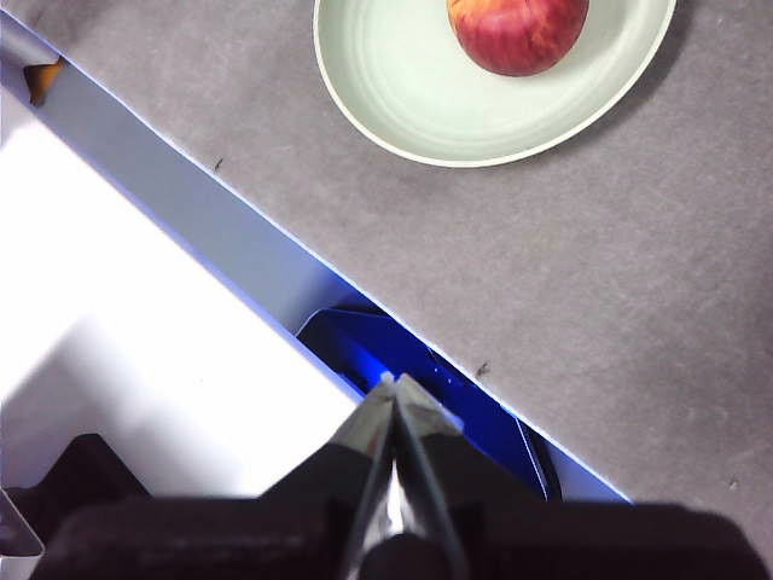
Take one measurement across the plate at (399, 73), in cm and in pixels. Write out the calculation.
True size ≈ 17.1 cm
Edges: (325, 83), (633, 83)
Size in pixels = 633 − 325 = 308 px
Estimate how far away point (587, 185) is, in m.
0.295
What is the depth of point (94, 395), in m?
0.375
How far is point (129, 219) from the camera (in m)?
0.387
